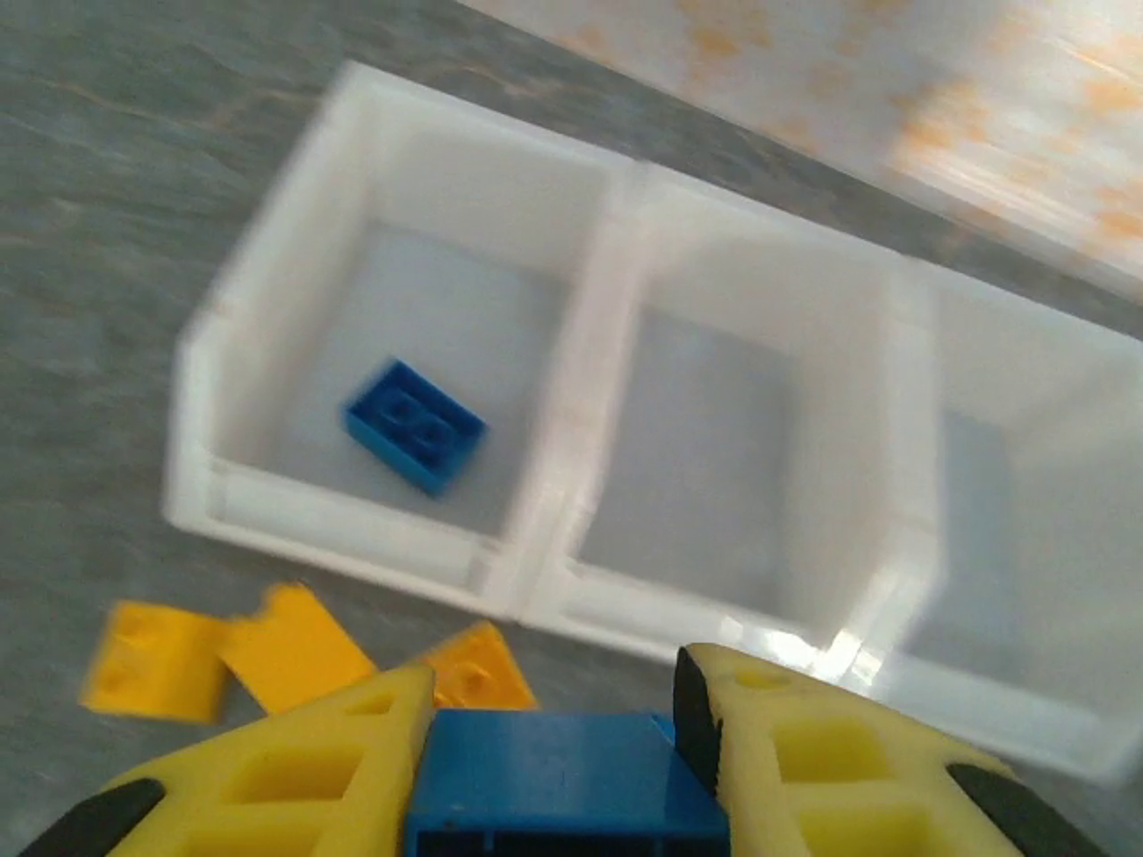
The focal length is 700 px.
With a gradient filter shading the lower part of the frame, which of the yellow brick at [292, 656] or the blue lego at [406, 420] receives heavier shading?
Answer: the yellow brick
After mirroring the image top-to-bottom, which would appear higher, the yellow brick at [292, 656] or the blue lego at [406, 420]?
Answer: the yellow brick
